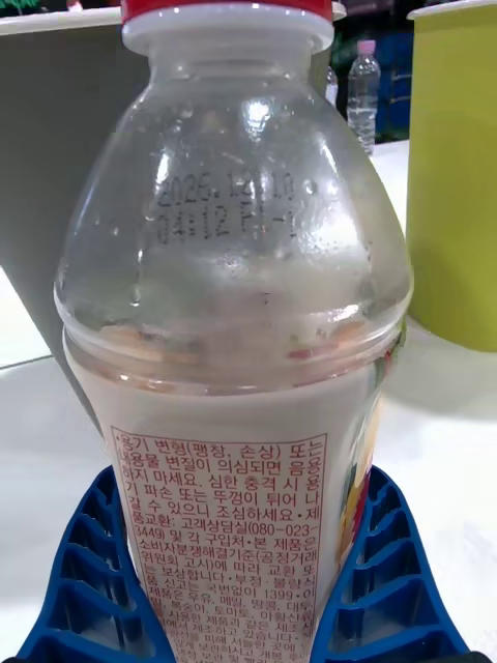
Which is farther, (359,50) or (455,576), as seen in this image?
(359,50)

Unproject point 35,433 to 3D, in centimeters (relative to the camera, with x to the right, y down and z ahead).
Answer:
(-15.5, 7.3, 29.7)

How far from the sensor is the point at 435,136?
10.85 inches

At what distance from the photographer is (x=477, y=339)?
12.56 inches

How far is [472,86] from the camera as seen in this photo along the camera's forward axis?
0.24 meters

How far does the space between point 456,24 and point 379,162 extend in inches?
25.02

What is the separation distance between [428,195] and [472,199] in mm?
38

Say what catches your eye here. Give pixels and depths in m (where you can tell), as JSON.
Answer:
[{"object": "plastic bottle", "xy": [238, 312]}, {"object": "gray bin", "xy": [47, 167], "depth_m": 0.140}]

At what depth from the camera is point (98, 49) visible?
0.12 metres

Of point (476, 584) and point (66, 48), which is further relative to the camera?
point (476, 584)

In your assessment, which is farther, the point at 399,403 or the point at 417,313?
the point at 417,313

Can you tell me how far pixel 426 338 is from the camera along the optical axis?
345mm

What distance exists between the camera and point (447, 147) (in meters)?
0.27

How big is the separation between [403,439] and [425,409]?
33 mm

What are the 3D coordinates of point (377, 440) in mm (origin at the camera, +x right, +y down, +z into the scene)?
(84, 69, 262)

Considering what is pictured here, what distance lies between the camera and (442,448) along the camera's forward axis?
0.25 m

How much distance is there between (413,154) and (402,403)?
0.19 meters

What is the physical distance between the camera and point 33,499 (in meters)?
0.25
